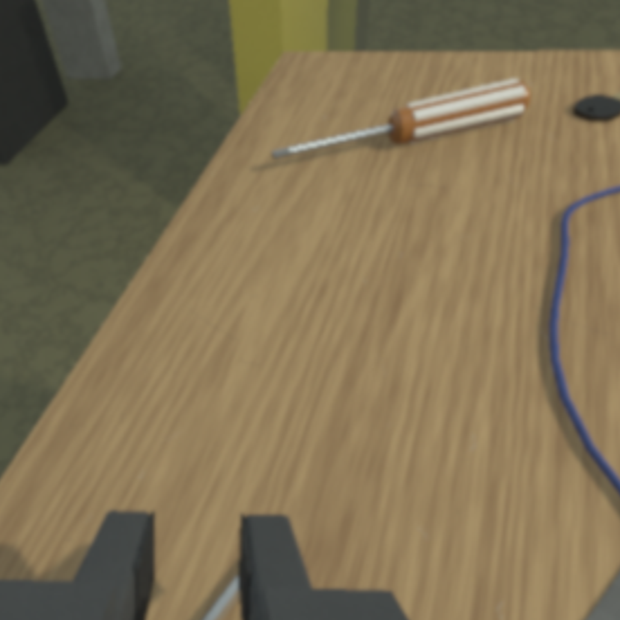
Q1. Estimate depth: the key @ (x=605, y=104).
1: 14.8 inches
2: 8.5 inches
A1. 1

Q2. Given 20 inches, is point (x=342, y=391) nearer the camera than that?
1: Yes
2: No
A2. 1

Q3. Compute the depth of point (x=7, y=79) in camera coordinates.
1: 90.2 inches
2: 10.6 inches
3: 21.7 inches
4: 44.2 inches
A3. 1

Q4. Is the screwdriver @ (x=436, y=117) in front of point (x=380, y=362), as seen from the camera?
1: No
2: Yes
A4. 1

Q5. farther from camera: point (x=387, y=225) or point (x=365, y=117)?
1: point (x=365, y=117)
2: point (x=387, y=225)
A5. 1

